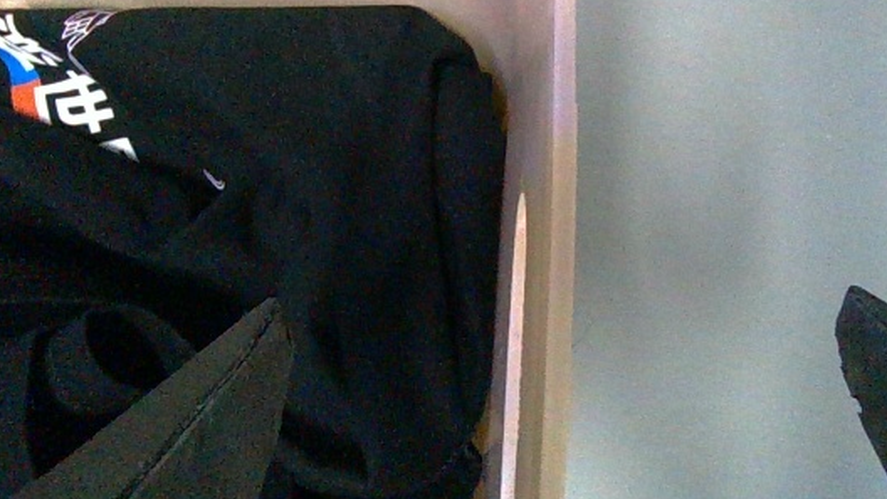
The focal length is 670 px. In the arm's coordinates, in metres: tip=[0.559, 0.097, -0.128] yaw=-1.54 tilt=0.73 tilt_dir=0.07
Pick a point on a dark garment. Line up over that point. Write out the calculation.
Dark garment: at (303, 157)
Spot straight below the gripper: (546, 310)
Offset right in the image ≈ -0.074 m
Offset up in the image ≈ 0.046 m
Image right, in the arm's axes = (cos(yaw), sin(yaw)) = (cos(-1.54), sin(-1.54)) = (0.031, -1.000)
Image up, in the arm's axes = (-sin(yaw), cos(yaw)) = (1.000, 0.031)
Move = offset right × image right + offset up × image up = -0.074 × (0.031, -1.000) + 0.046 × (1.000, 0.031) = (0.044, 0.075) m
Goal = tip + move = (0.559, 0.097) + (0.044, 0.075) = (0.603, 0.172) m
Distance to move = √(0.044² + 0.075²) = 0.087 m
Lined up to begin with (within 0.02 m)? 0.087 ≥ 0.02, so no
